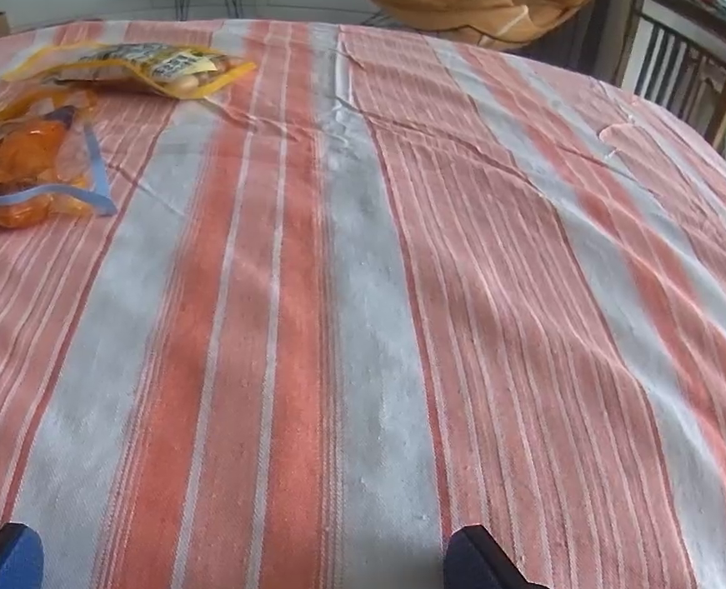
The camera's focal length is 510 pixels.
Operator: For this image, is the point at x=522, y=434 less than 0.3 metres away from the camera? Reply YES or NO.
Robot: YES
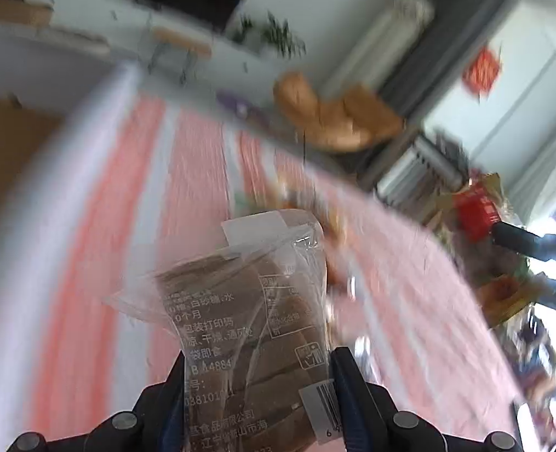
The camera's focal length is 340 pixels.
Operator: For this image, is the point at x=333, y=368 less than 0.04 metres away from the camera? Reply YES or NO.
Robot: NO
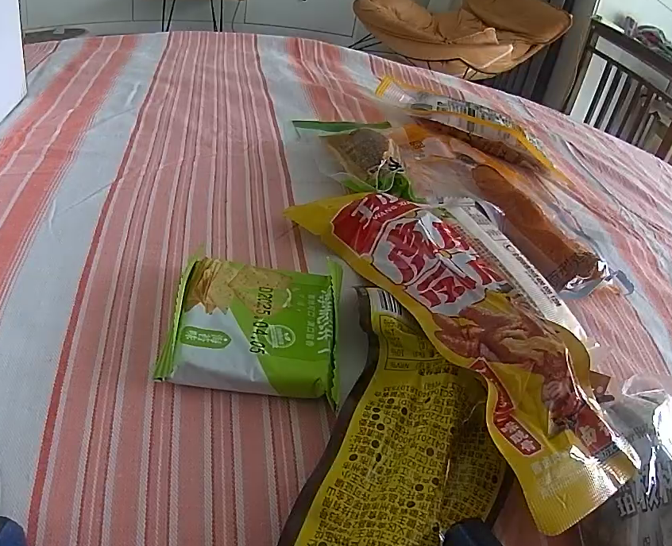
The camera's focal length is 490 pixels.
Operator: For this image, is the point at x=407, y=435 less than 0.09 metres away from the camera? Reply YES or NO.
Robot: NO
